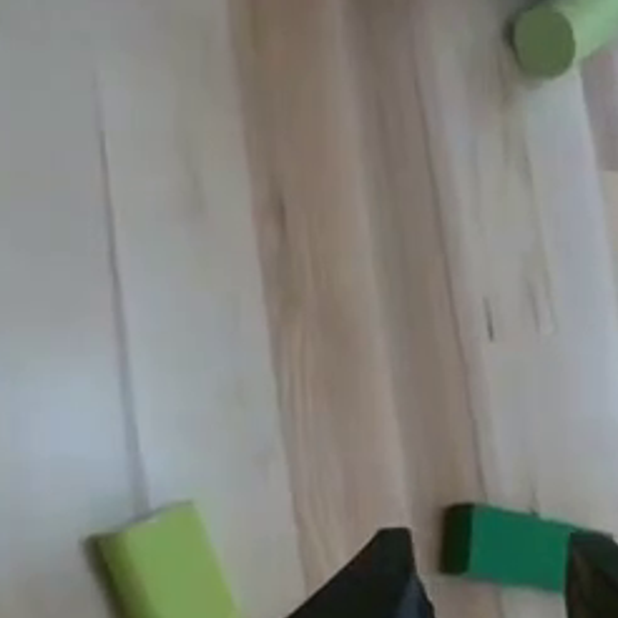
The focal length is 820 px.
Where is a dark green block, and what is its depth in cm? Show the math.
Location: (503, 546)
Endpoints: (499, 584), (514, 512)
Apparent span = √((514 - 499)² + (584 - 512)²) = 74 px
Actual span ≈ 2.5 cm
Distance = focal length · actual span / apparent span = 820 · 2.5 / 74 = 27.7 cm
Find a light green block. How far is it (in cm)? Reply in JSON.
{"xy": [179, 611], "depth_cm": 20.3}
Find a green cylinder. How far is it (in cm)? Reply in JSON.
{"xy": [576, 21], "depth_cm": 32.4}
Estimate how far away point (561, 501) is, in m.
0.32
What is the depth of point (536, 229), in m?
0.33
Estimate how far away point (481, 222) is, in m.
0.31
